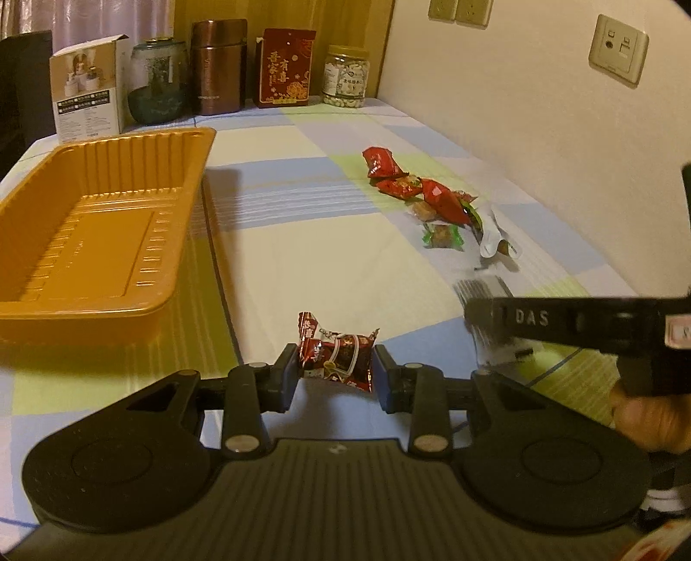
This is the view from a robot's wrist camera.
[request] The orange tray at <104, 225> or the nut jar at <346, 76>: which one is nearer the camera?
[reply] the orange tray
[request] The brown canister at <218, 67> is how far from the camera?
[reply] 47.8 cm
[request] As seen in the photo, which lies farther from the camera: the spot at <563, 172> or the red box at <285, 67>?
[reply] the red box at <285, 67>
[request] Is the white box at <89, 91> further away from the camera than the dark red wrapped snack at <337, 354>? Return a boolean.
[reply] true
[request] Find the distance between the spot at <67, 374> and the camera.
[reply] 14.8 cm
